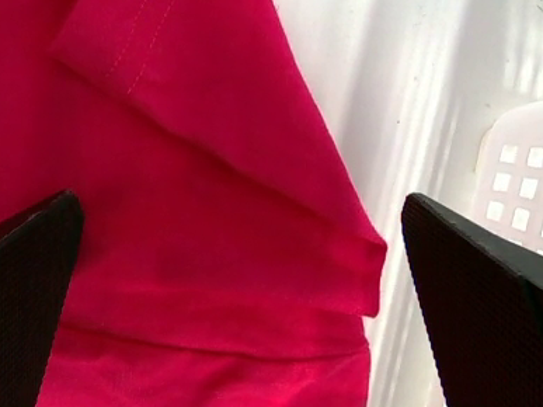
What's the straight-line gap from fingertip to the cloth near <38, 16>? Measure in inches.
The fingertips are 2.8in from the cloth near <38, 16>.

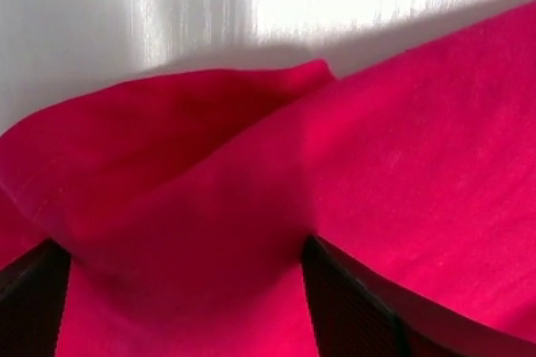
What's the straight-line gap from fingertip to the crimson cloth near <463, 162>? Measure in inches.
The fingertips are 3.3in from the crimson cloth.

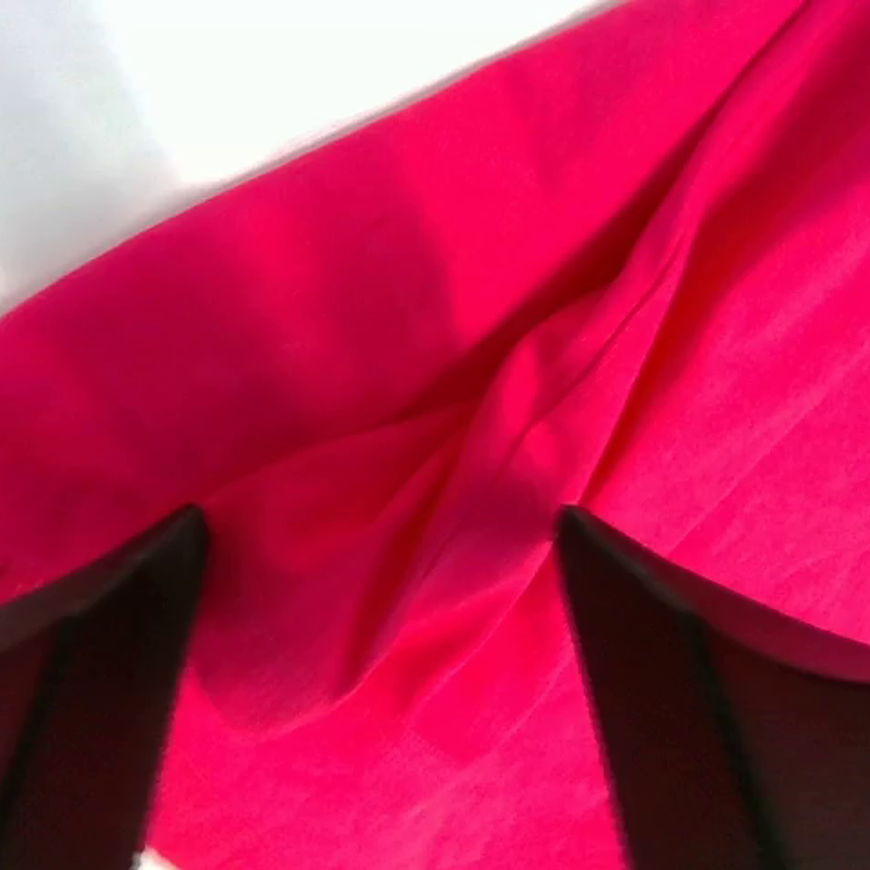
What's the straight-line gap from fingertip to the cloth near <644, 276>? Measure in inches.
The fingertips are 2.9in from the cloth.

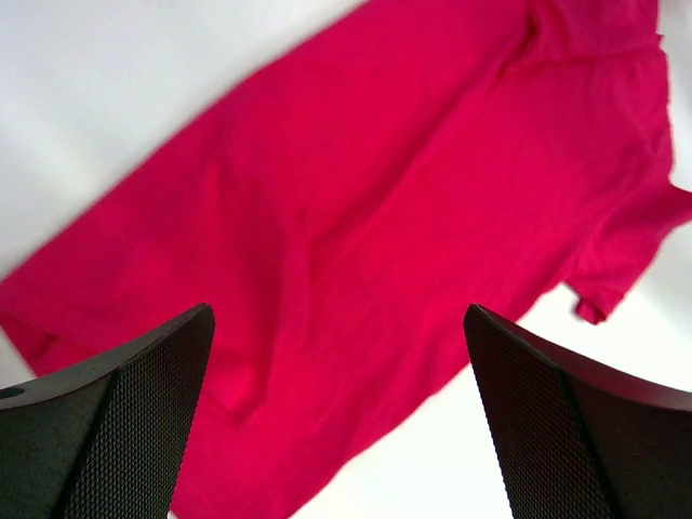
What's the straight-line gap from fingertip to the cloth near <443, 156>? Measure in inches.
The fingertips are 10.7in from the cloth.

